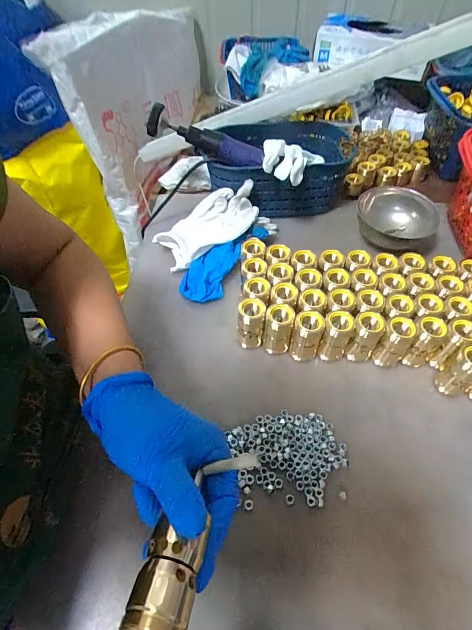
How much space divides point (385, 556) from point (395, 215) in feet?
1.364

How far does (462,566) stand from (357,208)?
1.387 feet

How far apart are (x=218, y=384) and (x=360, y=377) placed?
16.9cm

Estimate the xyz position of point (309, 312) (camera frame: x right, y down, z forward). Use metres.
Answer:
(0.080, -0.002, 0.382)

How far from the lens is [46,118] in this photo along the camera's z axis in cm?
69.6

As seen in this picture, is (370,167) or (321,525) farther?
(370,167)

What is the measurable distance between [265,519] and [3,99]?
85.6cm

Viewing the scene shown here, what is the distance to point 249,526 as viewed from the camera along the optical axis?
0.309 metres

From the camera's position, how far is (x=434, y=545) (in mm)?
302

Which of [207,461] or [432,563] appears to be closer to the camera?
[207,461]

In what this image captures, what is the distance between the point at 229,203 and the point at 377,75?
367mm

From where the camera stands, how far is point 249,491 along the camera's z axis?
326mm

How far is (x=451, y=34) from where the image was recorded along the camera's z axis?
17.26 inches

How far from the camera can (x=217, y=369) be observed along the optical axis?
0.443 metres

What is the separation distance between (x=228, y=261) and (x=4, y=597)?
39.7 cm

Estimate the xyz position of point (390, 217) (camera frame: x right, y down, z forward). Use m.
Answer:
(0.222, -0.141, 0.508)

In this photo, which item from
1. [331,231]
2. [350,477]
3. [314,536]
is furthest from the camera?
[331,231]

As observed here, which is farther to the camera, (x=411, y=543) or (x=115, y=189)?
(x=115, y=189)

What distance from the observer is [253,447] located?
0.350m

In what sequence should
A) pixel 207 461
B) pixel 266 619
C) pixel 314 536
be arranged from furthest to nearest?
pixel 314 536 > pixel 266 619 > pixel 207 461

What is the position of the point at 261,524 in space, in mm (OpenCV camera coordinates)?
(22, 184, 311)

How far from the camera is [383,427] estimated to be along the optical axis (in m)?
0.366

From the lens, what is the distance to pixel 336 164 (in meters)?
0.590
